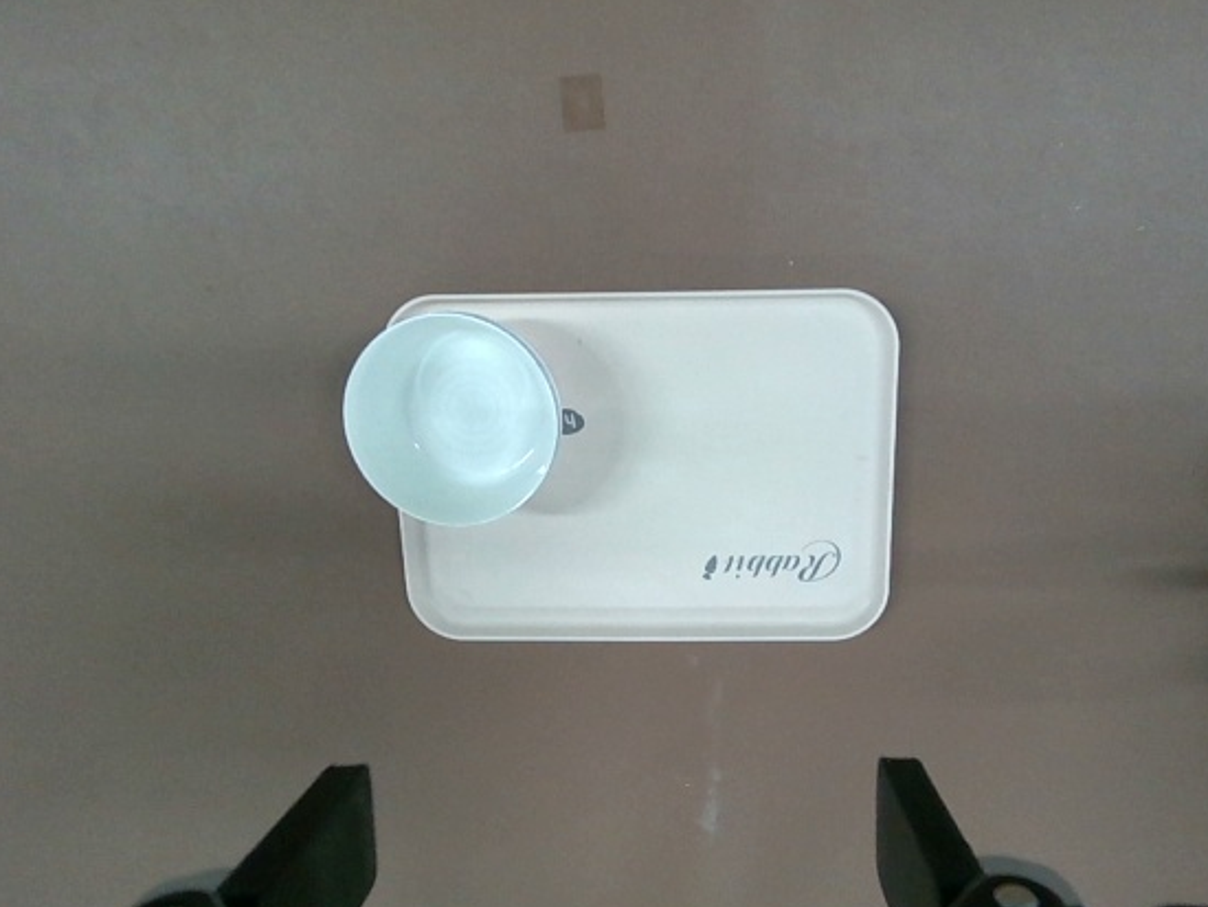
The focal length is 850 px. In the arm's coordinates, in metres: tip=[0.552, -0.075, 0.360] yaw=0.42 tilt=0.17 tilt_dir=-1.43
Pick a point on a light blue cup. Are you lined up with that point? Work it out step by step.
Light blue cup: pixel (449, 396)
Spot straight below the gripper: (694, 405)
Offset right in the picture ≈ -0.144 m
Offset up in the picture ≈ 0.011 m
Picture right, in the arm's axes = (cos(yaw), sin(yaw)) = (cos(0.42), sin(0.42)) = (0.913, 0.408)
Picture up, in the arm's axes = (-sin(yaw), cos(yaw)) = (-0.408, 0.913)
Move = offset right · picture right + offset up · picture up = -0.144 · (0.913, 0.408) + 0.011 · (-0.408, 0.913) = (-0.136, -0.049) m
Target = tip + move = (0.552, -0.075) + (-0.136, -0.049) = (0.416, -0.124) m
Distance to move = √((-0.136)² + (-0.049)²) = 0.145 m
Lined up (within 0.02 m)? 0.145 ≥ 0.02, so no
